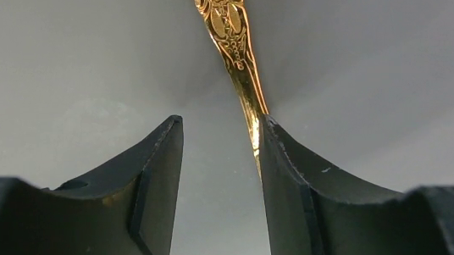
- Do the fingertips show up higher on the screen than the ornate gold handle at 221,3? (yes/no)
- No.
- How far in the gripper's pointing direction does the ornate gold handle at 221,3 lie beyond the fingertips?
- 1.3 in.
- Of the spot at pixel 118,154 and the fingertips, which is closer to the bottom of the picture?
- The spot at pixel 118,154.
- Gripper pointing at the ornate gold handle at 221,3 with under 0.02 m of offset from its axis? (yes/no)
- No.
